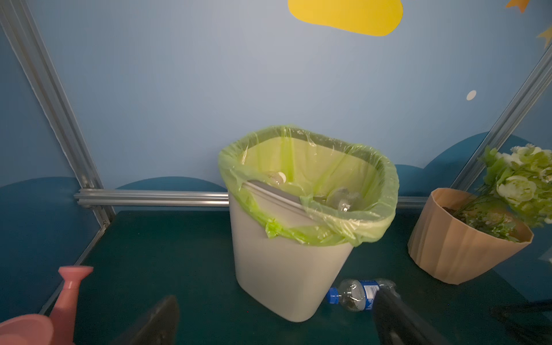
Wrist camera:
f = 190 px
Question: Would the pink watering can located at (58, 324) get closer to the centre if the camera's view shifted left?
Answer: yes

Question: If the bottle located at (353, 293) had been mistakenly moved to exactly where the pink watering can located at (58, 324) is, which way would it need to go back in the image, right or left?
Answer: right

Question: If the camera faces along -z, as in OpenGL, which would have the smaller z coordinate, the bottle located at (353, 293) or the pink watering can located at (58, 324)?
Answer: the bottle

